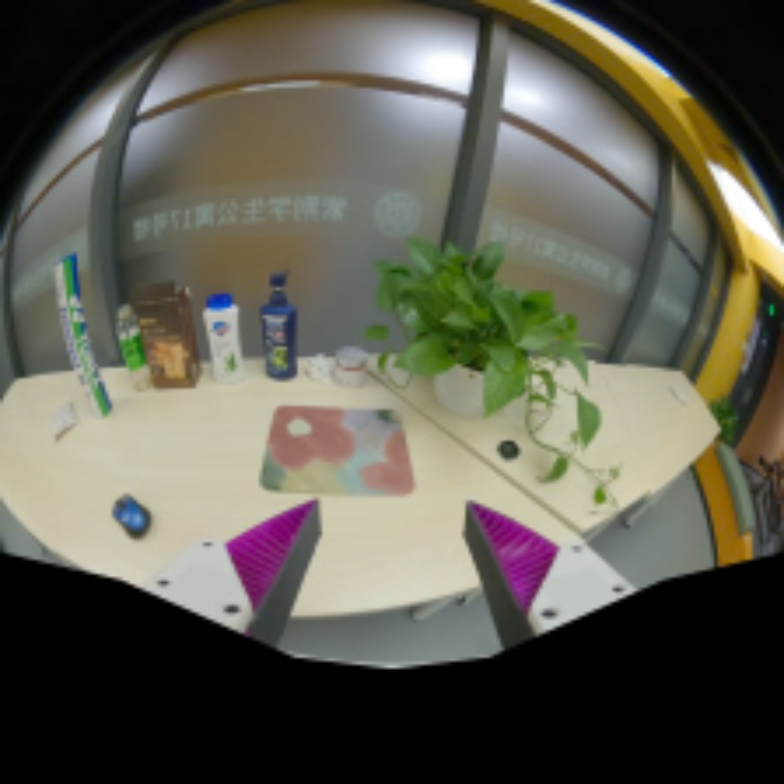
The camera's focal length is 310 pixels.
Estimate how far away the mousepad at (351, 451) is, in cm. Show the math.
Real span: about 25.5 cm
Opposite edges: (267, 451), (407, 451)
Apparent span = 407 - 267 = 140 px
Distance = focal length * real span / apparent span = 310 * 25.5 / 140 = 56.5 cm
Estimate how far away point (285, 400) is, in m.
0.621
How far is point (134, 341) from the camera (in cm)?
49.0
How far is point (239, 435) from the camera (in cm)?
52.1
